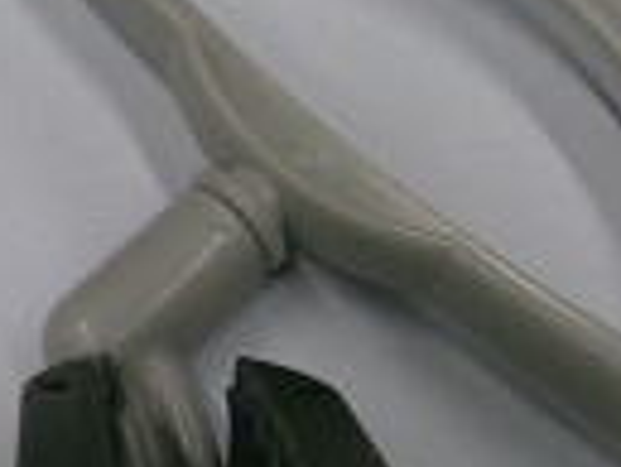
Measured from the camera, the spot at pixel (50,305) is 120 millimeters away.
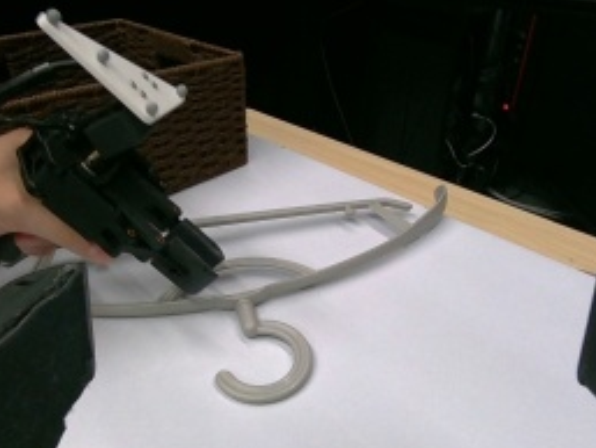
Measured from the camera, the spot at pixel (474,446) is 274 millimeters away.
